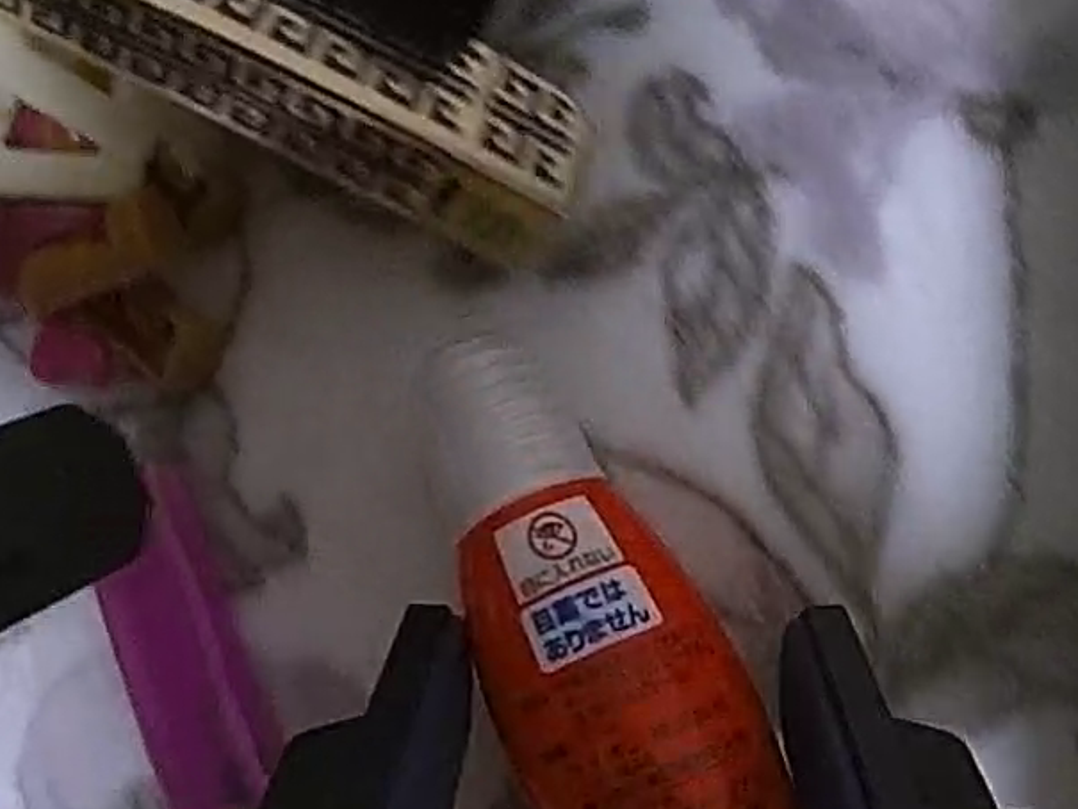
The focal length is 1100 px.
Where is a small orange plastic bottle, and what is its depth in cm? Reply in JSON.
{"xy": [617, 690], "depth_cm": 10.7}
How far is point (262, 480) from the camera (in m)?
0.148
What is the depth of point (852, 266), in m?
0.135
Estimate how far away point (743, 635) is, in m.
0.127
